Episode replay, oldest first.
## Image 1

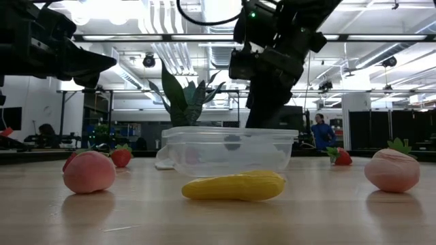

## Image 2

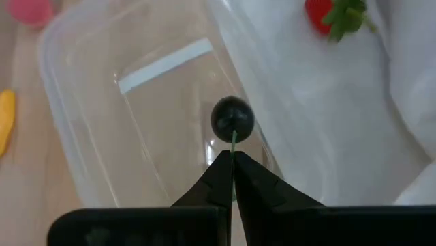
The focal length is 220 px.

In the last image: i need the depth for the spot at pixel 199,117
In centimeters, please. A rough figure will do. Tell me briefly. Roughly 17cm from the viewpoint.
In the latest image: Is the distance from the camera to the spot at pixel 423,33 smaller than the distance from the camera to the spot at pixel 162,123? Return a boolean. True
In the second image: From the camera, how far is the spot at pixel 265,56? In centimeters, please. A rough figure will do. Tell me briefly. Its depth is about 16cm.
